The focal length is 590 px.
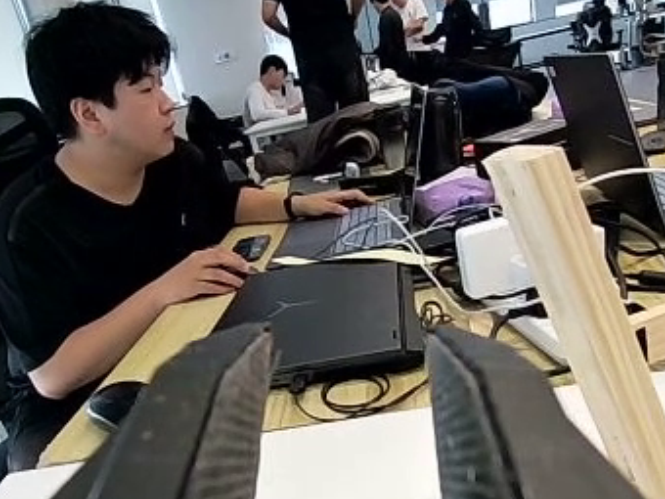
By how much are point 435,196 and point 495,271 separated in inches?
17.51

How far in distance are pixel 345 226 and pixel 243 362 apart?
107.5 centimetres

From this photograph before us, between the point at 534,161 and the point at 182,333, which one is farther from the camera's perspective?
the point at 182,333

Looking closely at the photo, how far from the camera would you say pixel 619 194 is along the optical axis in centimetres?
86.3

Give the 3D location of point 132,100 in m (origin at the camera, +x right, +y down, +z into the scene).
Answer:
(-0.320, -0.233, 1.001)

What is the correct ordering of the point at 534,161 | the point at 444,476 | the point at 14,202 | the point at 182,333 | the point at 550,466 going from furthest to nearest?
the point at 14,202, the point at 182,333, the point at 534,161, the point at 444,476, the point at 550,466

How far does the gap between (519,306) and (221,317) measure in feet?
1.278

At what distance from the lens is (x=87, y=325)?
94.9 cm

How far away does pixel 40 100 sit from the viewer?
99.9cm

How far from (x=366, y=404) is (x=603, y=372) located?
0.956 feet

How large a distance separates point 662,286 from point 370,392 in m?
0.343

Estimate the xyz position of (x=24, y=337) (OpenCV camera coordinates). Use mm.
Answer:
(-490, 142, 952)

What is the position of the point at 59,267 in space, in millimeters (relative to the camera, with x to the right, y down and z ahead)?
(-433, 31, 963)

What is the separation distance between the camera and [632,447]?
27.2cm

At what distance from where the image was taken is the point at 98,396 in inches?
23.54

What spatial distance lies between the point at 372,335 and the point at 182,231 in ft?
2.097

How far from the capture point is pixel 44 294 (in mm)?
947

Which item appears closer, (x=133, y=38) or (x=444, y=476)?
(x=444, y=476)

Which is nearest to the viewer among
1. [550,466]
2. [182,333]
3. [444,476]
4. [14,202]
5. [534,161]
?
[550,466]

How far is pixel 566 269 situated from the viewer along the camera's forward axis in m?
0.259

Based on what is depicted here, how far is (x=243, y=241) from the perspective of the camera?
1238 millimetres

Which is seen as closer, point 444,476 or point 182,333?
point 444,476

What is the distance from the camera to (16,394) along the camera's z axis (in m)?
1.096
